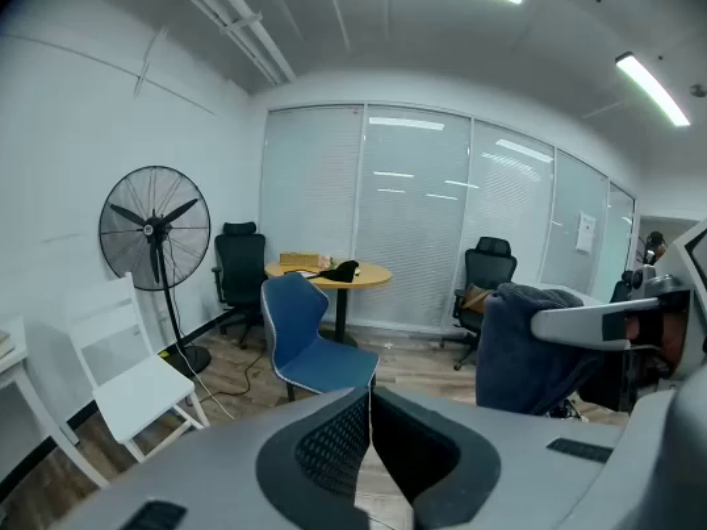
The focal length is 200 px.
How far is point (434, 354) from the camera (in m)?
1.751
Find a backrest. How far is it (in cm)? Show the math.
Location: (295, 307)
Endpoints: (290, 273), (302, 349)
Size in the image = √((302 - 290)² + (349 - 273)²) = 77 px
Actual size ≈ 37.7 cm
Distance = focal length × actual size / size in the image = 200 × 37.7 / 77 = 97.9 cm
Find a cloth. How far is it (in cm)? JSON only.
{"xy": [523, 375], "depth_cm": 13.4}
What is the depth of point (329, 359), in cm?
92.6
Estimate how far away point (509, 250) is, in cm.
160.3
